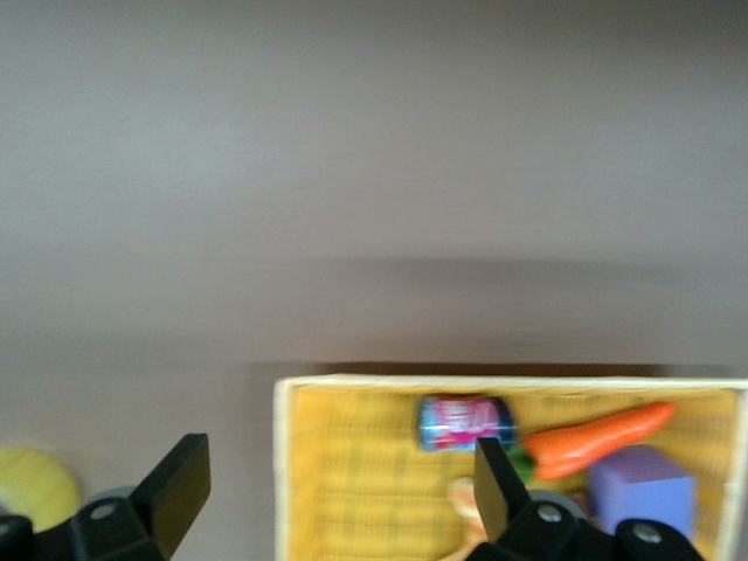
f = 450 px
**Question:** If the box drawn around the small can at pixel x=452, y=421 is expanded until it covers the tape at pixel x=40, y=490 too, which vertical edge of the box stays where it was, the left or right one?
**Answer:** right

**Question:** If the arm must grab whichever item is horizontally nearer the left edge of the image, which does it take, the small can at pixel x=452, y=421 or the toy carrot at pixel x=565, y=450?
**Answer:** the small can

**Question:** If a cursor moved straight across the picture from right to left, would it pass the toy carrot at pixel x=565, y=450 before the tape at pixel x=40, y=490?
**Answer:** yes

